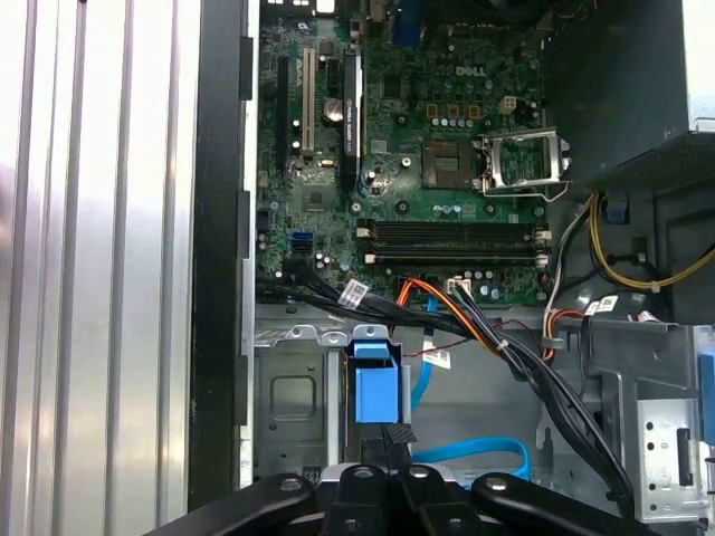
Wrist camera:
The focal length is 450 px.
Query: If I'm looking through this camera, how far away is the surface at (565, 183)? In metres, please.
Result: about 0.354 m
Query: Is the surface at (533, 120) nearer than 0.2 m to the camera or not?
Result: nope
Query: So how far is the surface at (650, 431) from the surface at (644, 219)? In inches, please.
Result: about 9.5 in
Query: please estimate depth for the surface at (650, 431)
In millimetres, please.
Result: about 221 mm
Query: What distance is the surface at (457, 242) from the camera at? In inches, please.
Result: about 14.2 in
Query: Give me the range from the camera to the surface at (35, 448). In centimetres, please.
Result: about 35.0 cm
